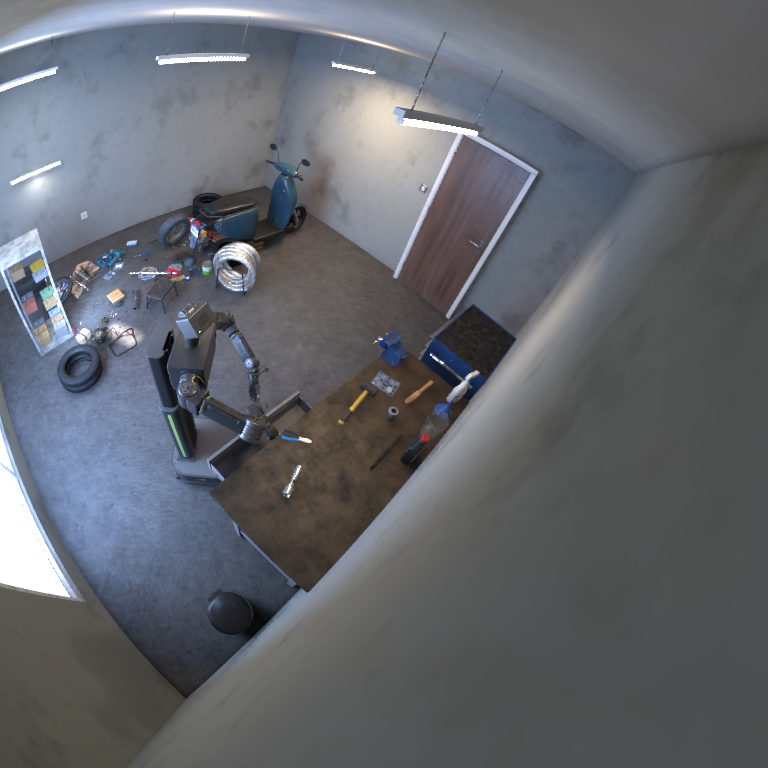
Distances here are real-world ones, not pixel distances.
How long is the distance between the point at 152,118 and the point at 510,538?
189.52 inches

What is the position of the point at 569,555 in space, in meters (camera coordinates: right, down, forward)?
(0.096, 0.089, 0.150)

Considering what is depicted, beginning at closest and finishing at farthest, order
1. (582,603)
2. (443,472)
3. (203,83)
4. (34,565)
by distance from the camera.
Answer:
(582,603) < (443,472) < (34,565) < (203,83)

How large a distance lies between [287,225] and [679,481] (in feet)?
15.386

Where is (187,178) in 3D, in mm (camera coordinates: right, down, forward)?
(-2650, -2771, 3661)

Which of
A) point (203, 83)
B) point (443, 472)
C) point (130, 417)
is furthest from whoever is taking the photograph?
point (203, 83)

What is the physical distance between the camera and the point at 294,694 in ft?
0.936

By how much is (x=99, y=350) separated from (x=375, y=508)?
9.104 feet

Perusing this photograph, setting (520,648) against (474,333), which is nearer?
(520,648)

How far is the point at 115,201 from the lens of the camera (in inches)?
117.88

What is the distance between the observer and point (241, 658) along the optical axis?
108.0cm

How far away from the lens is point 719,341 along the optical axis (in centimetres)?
13.3

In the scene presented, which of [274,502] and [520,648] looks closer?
[520,648]

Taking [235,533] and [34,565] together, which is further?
[235,533]

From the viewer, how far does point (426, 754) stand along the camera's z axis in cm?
9.2

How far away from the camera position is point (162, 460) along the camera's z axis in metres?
2.157

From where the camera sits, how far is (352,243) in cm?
452.9

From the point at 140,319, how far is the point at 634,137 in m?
3.696

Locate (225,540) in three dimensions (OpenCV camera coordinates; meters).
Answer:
(-1.053, 1.040, 2.016)

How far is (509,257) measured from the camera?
3415 mm

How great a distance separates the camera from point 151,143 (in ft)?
9.312

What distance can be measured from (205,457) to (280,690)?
201.4cm

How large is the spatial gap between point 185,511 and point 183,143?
167.11 inches
